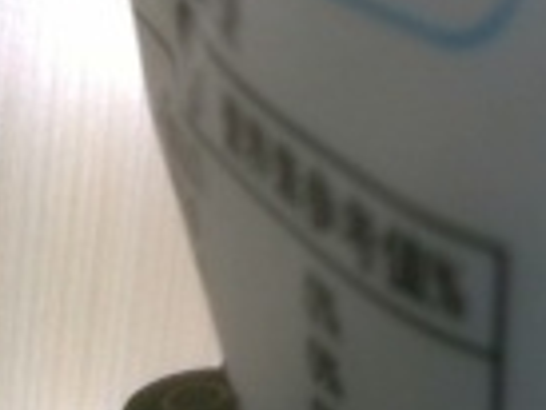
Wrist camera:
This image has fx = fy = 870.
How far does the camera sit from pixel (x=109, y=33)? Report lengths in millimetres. Roughly 285 millimetres
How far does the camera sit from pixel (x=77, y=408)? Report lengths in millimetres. Roughly 306 millimetres
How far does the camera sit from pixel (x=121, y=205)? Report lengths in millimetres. Roughly 314 millimetres
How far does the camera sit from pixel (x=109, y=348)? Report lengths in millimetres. Roughly 323 millimetres
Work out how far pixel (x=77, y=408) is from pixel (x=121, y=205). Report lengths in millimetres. Roughly 68 millimetres
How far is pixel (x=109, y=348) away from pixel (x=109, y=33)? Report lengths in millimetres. Roughly 110 millimetres
